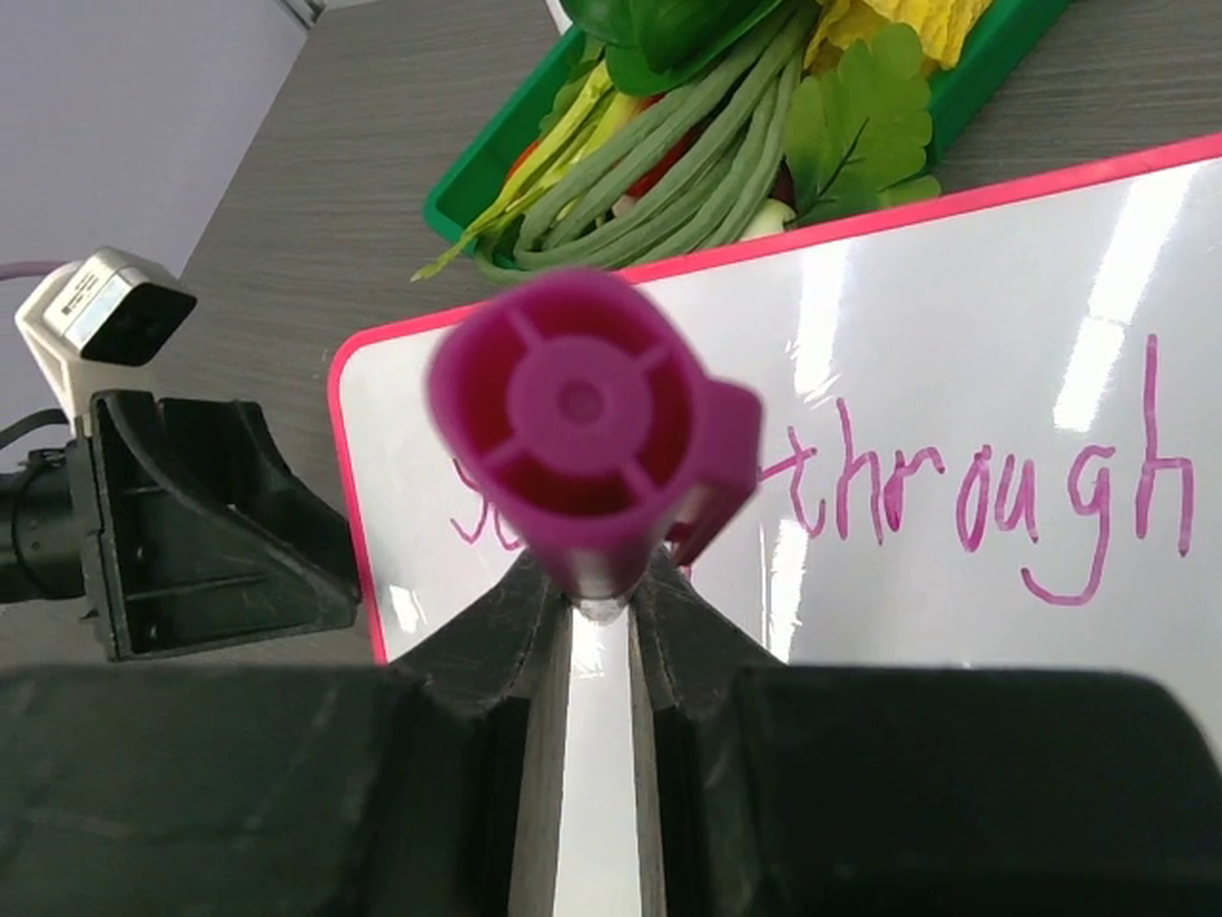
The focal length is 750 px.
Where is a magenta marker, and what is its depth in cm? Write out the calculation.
Position in the image: (575, 405)
Edge pixels: (497, 506), (690, 351)
Span in pixels = √((690 - 497)² + (506 - 351)²) = 248 px
Actual span ≈ 2.0 cm
Distance from the camera = focal length × actual span / span in pixels = 750 × 2.0 / 248 = 6.0 cm
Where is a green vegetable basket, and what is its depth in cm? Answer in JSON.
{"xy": [1012, 27], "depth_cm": 35.1}
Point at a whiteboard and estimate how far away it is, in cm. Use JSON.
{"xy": [986, 373], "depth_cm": 20.5}
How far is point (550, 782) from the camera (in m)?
0.097
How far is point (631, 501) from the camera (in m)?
0.063
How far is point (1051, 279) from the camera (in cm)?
19.7
